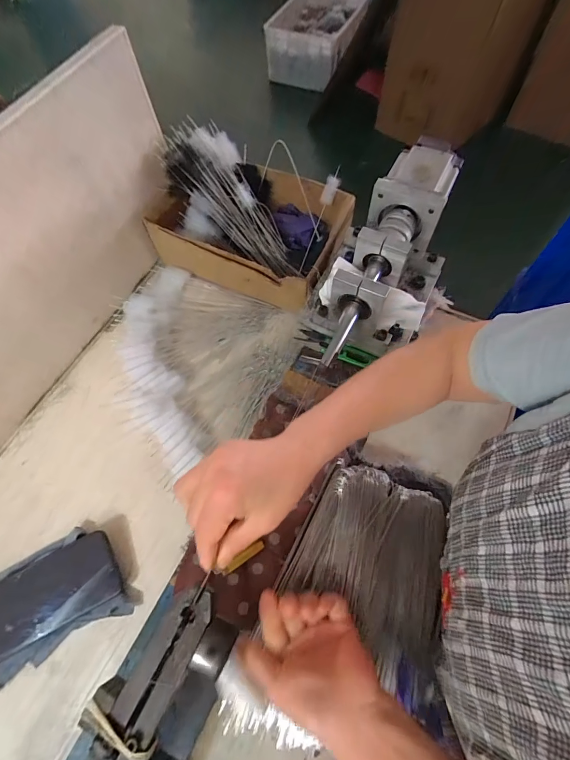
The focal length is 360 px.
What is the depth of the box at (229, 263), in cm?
57.0
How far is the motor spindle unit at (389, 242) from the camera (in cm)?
46.6
